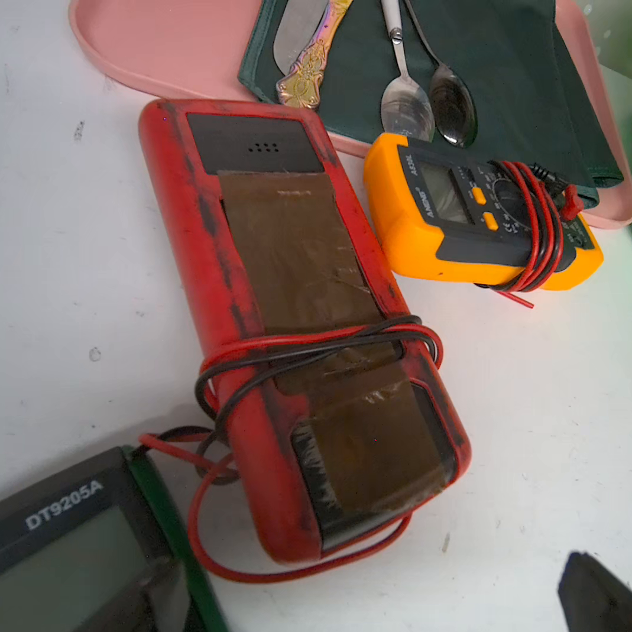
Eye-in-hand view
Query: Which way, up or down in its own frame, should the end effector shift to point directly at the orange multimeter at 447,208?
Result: up
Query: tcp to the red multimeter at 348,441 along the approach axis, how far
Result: 4.8 cm
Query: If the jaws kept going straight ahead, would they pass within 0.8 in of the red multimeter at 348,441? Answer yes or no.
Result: yes
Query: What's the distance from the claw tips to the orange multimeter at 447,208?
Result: 15.4 cm
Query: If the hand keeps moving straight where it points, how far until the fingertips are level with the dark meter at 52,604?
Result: 0.8 cm
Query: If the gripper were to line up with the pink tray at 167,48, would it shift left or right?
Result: left
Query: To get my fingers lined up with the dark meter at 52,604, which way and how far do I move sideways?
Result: 9.3 cm to the left
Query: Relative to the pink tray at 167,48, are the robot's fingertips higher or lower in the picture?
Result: lower
